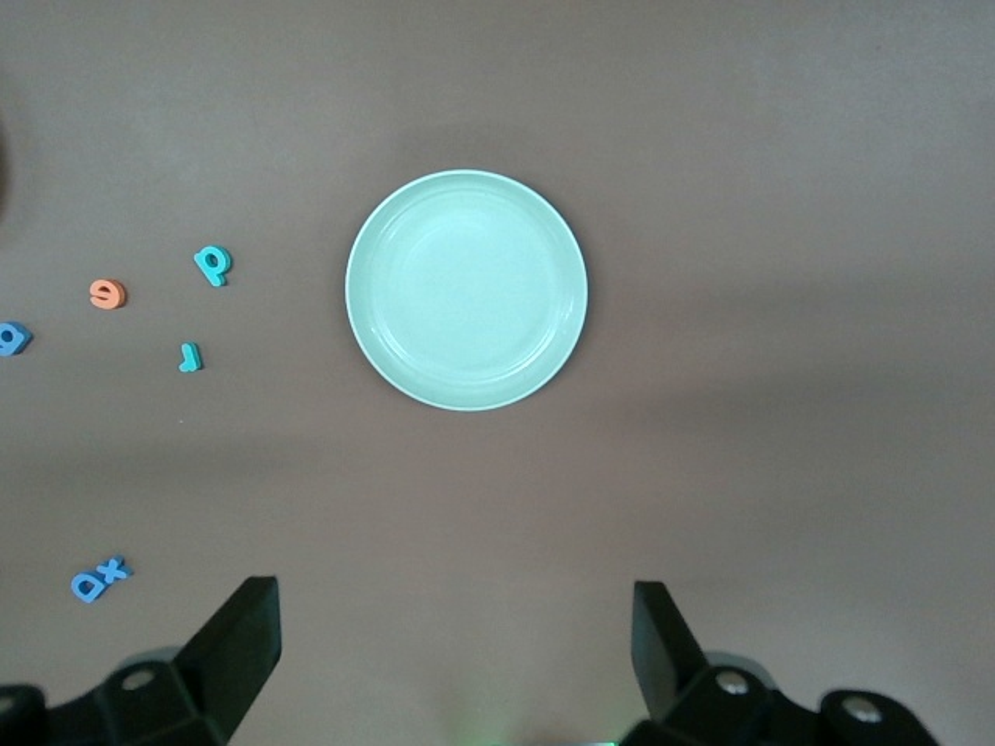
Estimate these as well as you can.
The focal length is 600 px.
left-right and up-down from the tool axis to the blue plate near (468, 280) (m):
left by 0.013, up by 0.099
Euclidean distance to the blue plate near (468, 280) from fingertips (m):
0.374
